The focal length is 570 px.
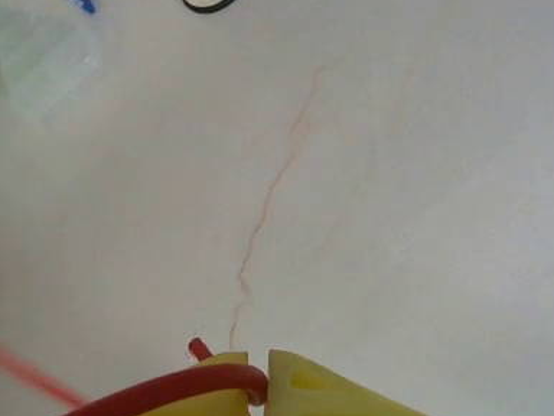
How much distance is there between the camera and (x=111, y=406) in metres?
0.072

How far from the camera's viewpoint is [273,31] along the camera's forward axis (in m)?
0.287

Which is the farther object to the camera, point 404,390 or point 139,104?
point 139,104

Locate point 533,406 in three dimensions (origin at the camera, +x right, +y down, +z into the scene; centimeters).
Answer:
(8.9, 6.9, 20.4)

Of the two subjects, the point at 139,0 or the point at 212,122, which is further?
the point at 139,0

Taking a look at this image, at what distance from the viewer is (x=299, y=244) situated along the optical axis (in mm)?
255

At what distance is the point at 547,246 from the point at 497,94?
64 millimetres

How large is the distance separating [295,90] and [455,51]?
7.5cm

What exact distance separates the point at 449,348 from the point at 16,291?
0.239 m

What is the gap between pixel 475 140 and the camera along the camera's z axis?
0.232 meters

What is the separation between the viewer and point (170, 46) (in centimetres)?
31.4

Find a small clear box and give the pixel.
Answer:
[44, 35]

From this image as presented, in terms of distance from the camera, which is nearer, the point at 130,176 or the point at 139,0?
the point at 130,176

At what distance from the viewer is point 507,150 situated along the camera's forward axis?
0.742ft

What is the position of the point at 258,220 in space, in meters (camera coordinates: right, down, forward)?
(-0.009, 0.005, 0.266)

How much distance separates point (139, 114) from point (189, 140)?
41mm

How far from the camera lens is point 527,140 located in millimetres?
224

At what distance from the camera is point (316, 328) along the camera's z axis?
24.3 centimetres
